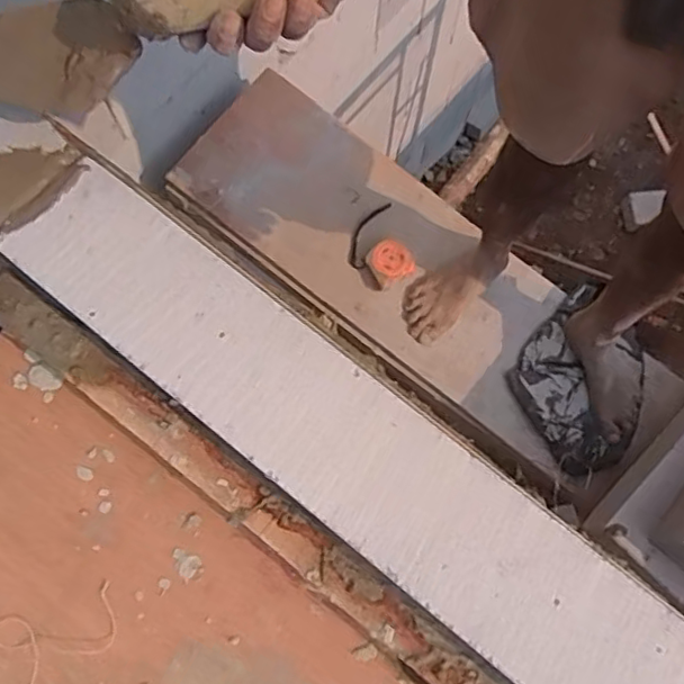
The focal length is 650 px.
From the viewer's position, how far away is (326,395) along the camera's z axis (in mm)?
459

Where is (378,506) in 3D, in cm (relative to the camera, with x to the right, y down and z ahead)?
(2.5, 11.3, 43.7)

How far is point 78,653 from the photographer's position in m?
0.50

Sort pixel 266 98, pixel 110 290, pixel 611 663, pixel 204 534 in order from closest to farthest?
1. pixel 611 663
2. pixel 110 290
3. pixel 204 534
4. pixel 266 98

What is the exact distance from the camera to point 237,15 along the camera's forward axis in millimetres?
372

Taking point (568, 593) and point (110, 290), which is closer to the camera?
point (568, 593)

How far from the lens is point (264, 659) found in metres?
0.50

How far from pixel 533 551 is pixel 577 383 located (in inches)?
31.40

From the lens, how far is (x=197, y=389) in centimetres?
45.5

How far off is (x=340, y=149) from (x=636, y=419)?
742mm

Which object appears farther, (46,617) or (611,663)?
(46,617)

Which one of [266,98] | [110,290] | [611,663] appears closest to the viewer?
[611,663]

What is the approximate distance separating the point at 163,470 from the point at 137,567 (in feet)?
0.26

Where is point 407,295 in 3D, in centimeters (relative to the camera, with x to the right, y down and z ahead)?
(12.1, -8.3, 120.3)

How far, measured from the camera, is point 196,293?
48.0 centimetres

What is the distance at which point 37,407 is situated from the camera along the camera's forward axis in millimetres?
555

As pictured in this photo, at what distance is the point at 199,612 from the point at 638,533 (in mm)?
678

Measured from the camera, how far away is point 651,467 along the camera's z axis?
97.7 centimetres

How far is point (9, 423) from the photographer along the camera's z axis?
1.810 ft

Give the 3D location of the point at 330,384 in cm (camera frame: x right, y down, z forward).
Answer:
(-0.8, 3.1, 46.2)

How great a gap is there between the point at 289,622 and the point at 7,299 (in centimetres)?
34.1

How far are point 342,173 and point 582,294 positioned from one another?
517mm

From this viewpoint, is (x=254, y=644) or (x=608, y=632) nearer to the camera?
(x=608, y=632)
